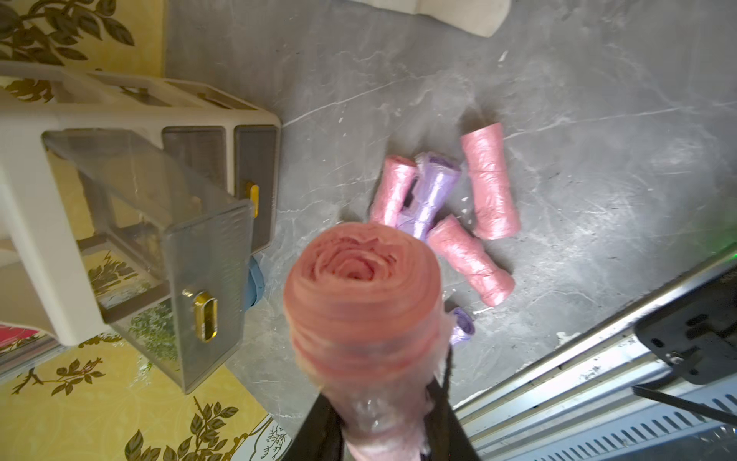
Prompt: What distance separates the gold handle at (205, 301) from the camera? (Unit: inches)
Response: 8 in

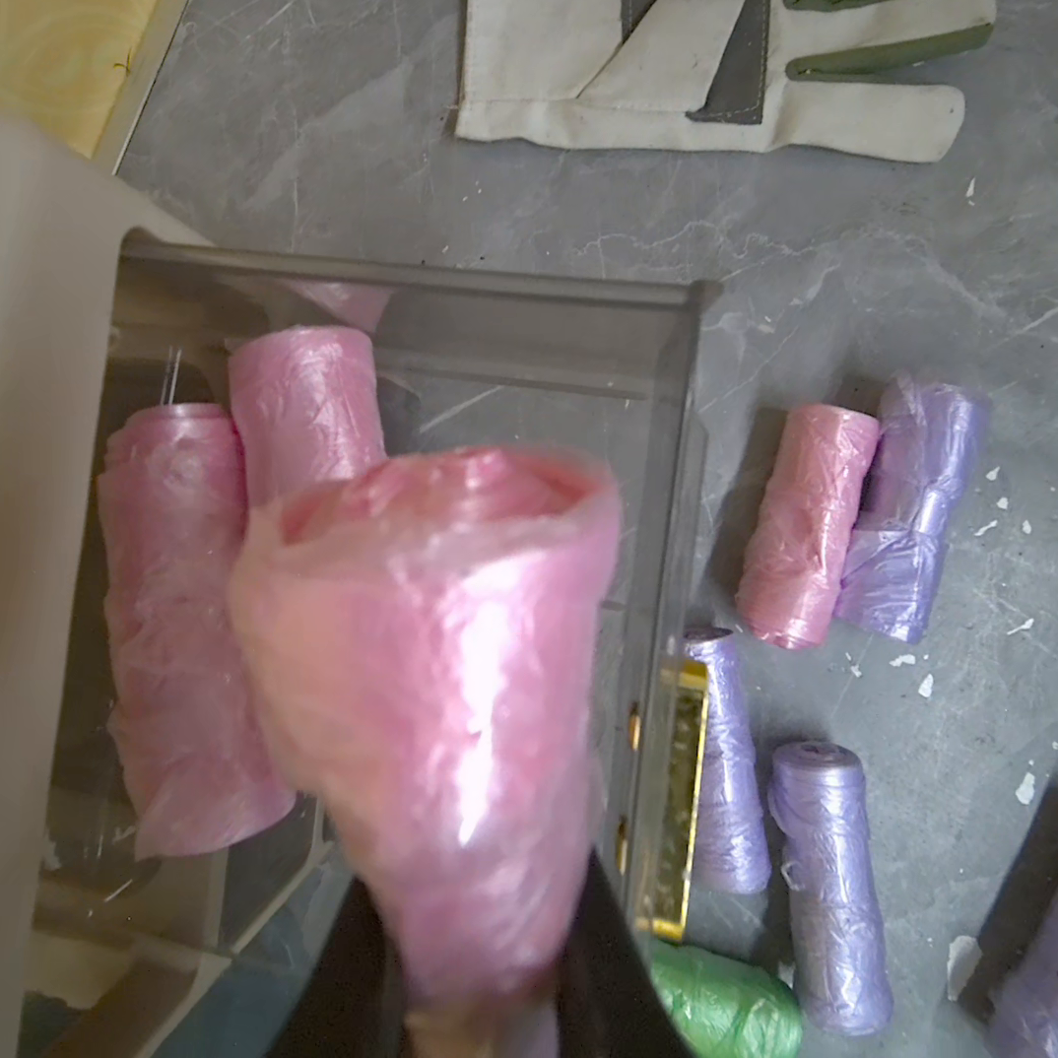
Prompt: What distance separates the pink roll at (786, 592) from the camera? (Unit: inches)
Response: 11 in

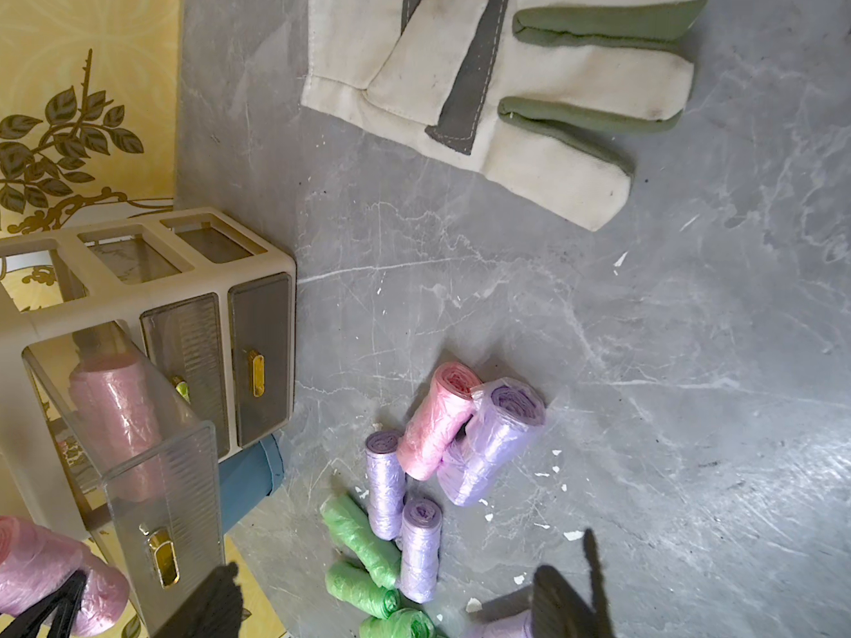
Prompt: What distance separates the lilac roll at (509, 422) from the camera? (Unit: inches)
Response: 11 in

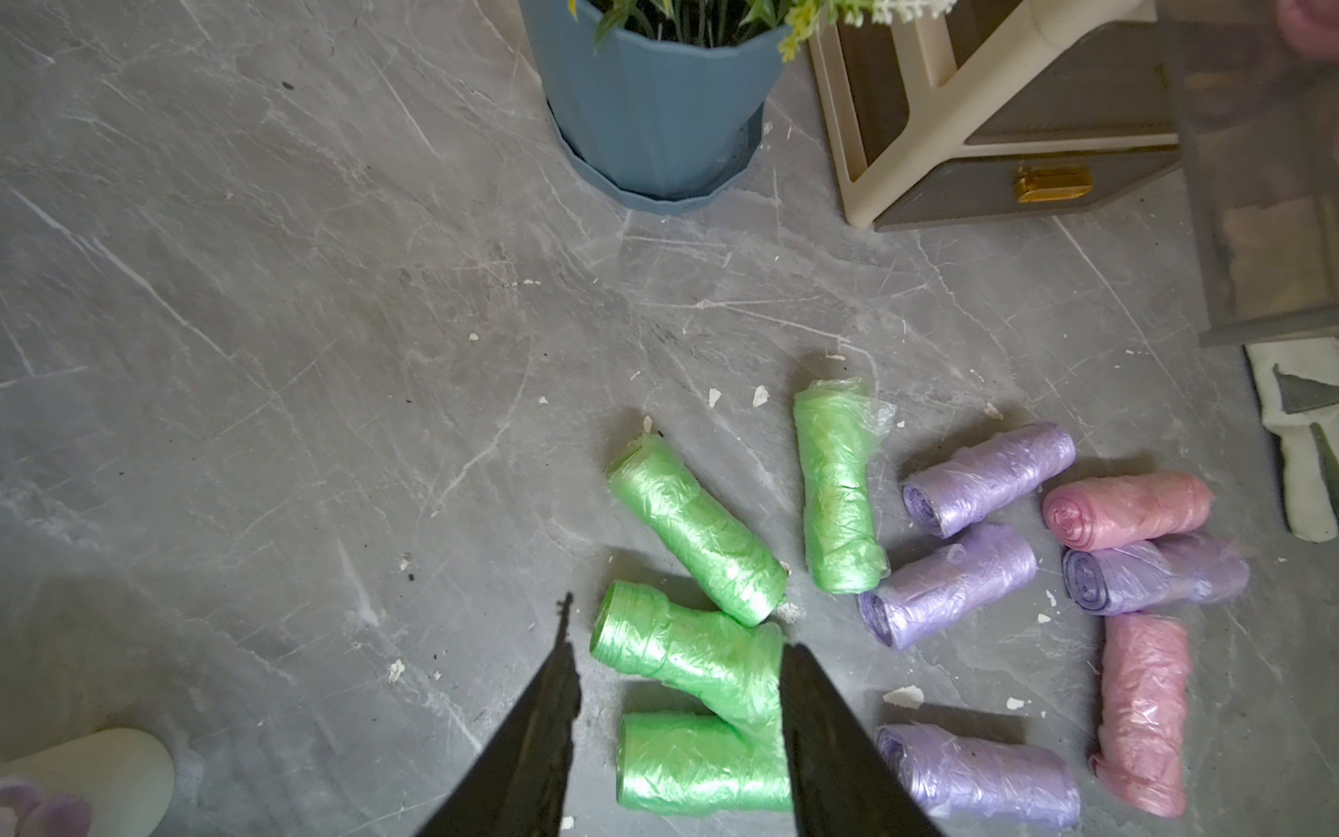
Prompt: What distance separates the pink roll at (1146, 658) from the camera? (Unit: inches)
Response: 11 in

